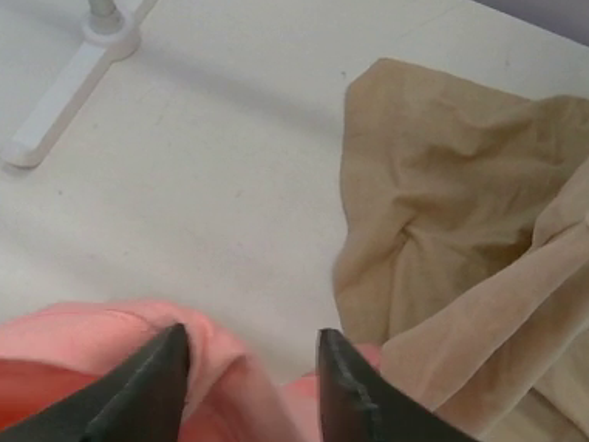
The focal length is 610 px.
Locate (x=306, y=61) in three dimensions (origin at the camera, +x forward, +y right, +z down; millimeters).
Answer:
(660, 13, -168)

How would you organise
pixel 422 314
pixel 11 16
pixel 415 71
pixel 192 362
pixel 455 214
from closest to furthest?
pixel 192 362 → pixel 422 314 → pixel 455 214 → pixel 415 71 → pixel 11 16

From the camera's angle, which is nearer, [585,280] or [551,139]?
[585,280]

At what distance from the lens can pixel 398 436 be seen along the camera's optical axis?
0.266 feet

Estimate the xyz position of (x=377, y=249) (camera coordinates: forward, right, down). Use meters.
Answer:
(0.527, 0.072, 0.025)

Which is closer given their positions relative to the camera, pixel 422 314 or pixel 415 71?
pixel 422 314

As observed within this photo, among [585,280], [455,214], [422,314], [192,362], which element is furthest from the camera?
[455,214]

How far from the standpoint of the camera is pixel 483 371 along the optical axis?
31.0 cm

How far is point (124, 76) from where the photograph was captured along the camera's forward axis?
64.8 centimetres

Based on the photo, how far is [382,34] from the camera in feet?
2.230

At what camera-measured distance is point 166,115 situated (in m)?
0.623

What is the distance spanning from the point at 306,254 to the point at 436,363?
256mm

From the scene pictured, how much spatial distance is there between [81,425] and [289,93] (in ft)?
1.899

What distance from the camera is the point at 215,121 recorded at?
0.620 meters

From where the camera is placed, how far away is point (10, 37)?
2.204 feet

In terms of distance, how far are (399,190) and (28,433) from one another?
481 mm

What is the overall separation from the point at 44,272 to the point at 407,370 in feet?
1.154

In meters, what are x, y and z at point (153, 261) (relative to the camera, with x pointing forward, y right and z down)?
(0.543, -0.127, 0.037)

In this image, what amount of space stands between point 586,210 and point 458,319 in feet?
0.262

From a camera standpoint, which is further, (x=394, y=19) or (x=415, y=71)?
(x=394, y=19)

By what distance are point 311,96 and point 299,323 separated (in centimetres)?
24.7

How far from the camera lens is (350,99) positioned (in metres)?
0.632

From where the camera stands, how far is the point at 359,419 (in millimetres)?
88
